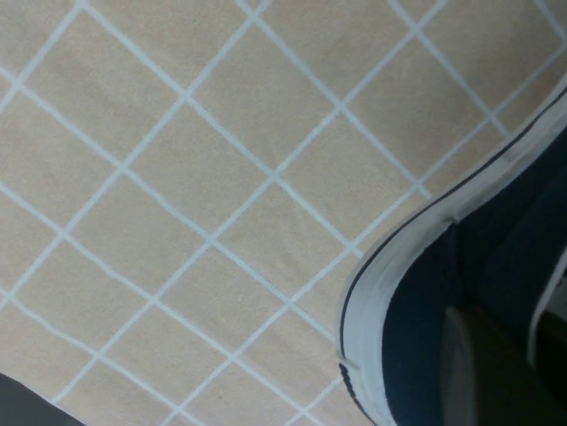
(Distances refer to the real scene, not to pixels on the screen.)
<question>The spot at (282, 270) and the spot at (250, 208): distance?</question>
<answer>1.3 inches</answer>
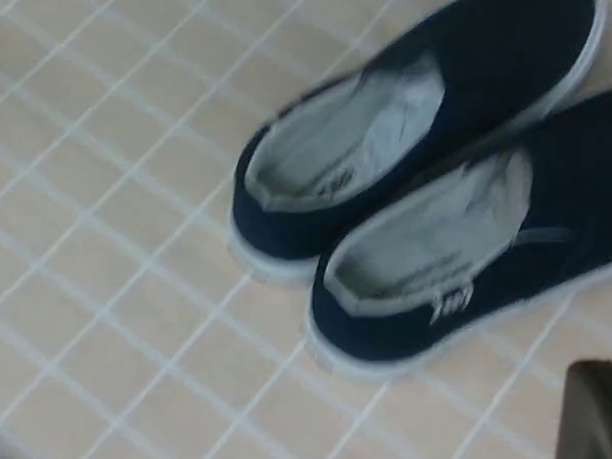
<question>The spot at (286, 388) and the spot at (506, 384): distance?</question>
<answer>4.4 inches</answer>
